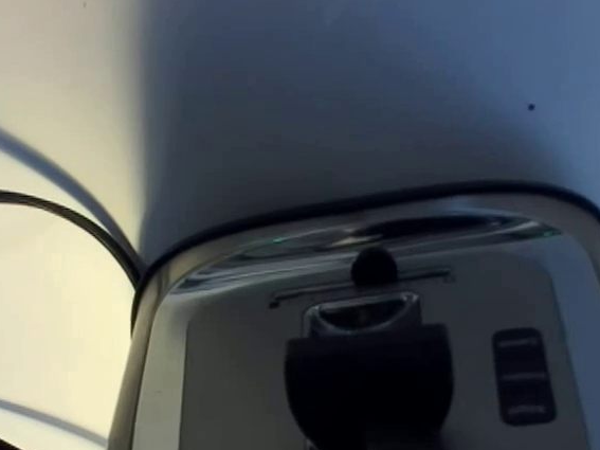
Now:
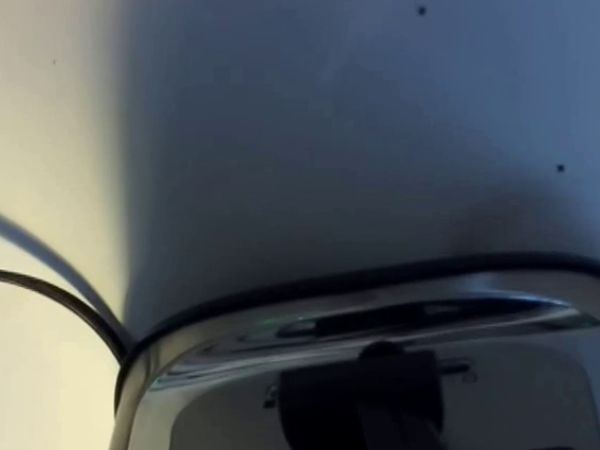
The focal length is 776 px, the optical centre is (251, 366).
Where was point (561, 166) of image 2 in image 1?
[531, 105]
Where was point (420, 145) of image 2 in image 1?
[407, 83]
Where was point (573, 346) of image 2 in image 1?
[539, 254]
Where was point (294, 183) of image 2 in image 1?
[295, 118]
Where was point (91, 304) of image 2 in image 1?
[108, 230]
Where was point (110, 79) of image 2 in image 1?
[133, 20]
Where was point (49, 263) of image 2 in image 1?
[71, 191]
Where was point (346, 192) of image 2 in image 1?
[341, 127]
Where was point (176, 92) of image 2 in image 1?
[191, 33]
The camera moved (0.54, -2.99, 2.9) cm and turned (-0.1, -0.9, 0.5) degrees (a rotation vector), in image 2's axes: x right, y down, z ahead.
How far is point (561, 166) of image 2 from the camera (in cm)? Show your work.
Same point in image 1: (531, 105)
Lens distortion: small
Corrected for the turn = (531, 105) rotated by (0.1, 0.9, -0.5) degrees = (543, 99)
Parallax in y = 99 - 166 = -67 px
Pixels from centre = 99 - 366 = -267 px
Depth = (focal length * move down - pixels from centre * move ahead) / parallax = (776 * (-2.99) - (-267) * 2.9) / (-67) = (-2320.24 - (-774.3)) / (-67) = -1545.94 / (-67) = 23.1 cm
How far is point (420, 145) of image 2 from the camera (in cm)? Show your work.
Same point in image 1: (407, 83)
Lens distortion: small
Corrected for the turn = (407, 83) rotated by (0.1, 0.9, -0.5) degrees = (417, 79)
Parallax in y = 79 - 145 = -66 px
Pixels from centre = 79 - 366 = -287 px
Depth = (focal length * move down - pixels from centre * move ahead) / parallax = (776 * (-2.99) - (-287) * 2.9) / (-66) = (-2320.24 - (-832.3)) / (-66) = -1487.94 / (-66) = 22.5 cm
